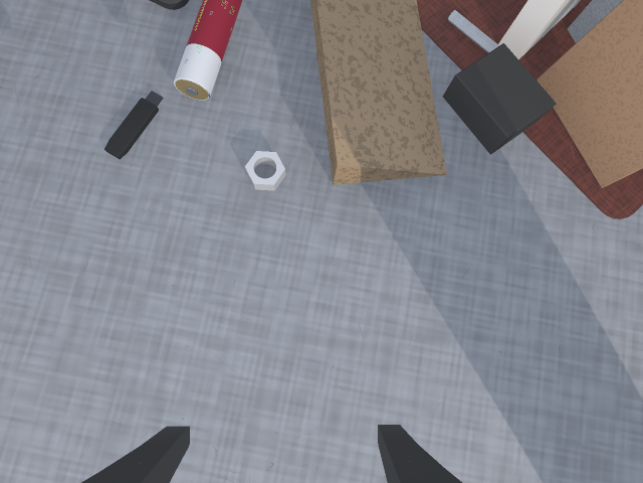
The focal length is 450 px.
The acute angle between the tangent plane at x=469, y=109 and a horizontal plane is 90°.
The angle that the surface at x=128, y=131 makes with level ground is 1°.
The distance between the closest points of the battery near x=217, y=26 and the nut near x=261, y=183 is 4 cm.
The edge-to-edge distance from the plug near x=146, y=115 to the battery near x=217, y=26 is 1 cm.
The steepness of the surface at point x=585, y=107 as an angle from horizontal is 78°.
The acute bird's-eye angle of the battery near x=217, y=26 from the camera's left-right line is 76°.
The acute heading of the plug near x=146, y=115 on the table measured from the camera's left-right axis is 60°.
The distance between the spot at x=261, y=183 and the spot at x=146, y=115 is 8 cm.
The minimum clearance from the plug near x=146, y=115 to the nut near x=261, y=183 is 6 cm.
